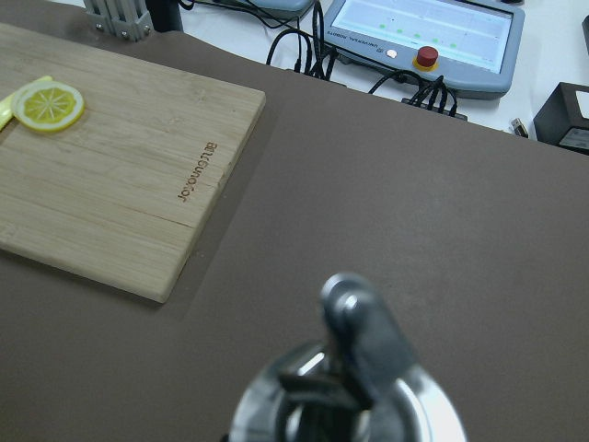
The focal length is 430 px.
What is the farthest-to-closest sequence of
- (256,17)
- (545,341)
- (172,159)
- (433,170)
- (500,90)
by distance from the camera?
1. (256,17)
2. (500,90)
3. (433,170)
4. (172,159)
5. (545,341)

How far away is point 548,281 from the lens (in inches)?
14.27

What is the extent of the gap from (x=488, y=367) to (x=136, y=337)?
0.878 ft

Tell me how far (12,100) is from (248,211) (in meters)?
0.253

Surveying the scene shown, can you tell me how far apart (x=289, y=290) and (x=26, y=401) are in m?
0.203

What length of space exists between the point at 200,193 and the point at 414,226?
0.636 feet

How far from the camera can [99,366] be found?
311 mm

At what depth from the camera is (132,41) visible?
0.490 metres

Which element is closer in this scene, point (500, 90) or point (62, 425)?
point (62, 425)

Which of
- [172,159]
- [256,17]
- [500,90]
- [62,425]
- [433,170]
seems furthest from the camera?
[256,17]

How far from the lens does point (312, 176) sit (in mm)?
408

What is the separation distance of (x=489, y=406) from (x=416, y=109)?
0.978ft

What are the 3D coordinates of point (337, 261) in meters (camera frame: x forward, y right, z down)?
(0.363, 0.036, 0.036)

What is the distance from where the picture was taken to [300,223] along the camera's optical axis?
381mm

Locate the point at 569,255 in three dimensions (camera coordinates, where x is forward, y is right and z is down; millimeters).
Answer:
(376, 242, 32)

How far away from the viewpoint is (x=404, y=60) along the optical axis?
0.609 metres

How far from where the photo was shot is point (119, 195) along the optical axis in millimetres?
368

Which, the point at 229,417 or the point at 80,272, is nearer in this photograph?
the point at 229,417

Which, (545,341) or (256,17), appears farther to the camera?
(256,17)

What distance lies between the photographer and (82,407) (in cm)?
29.6

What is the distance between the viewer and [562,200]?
40.7 centimetres

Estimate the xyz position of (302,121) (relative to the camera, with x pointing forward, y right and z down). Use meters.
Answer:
(0.445, 0.007, -0.103)

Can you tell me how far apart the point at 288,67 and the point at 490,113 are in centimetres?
30.0
